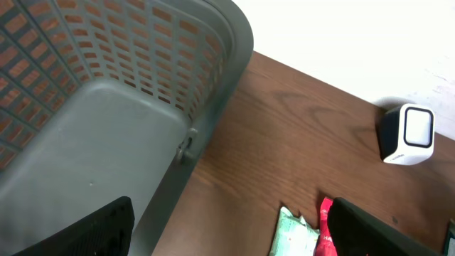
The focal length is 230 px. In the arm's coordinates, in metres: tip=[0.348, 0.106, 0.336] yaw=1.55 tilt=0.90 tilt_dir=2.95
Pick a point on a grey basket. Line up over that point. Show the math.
Grey basket: at (122, 68)
Where the gripper would land: (186, 227)
Gap right in the image: about -0.138 m
Gap up in the image: about 0.260 m
Image right, in the arm's axes = (cos(yaw), sin(yaw)) = (cos(1.55), sin(1.55)) = (0.021, 1.000)
Image up, in the arm's axes = (-sin(yaw), cos(yaw)) = (-1.000, 0.021)
Move = gap right * image right + gap up * image up = -0.138 * (0.021, 1.000) + 0.260 * (-1.000, 0.021) = (-0.263, -0.133) m
Target = tip + move = (0.348, 0.106) + (-0.263, -0.133) = (0.085, -0.027) m
Distance to move = sqrt((-0.263)^2 + (-0.133)^2) = 0.295 m
Lined up before the move (within 0.02 m)? 0.295 >= 0.02, so no
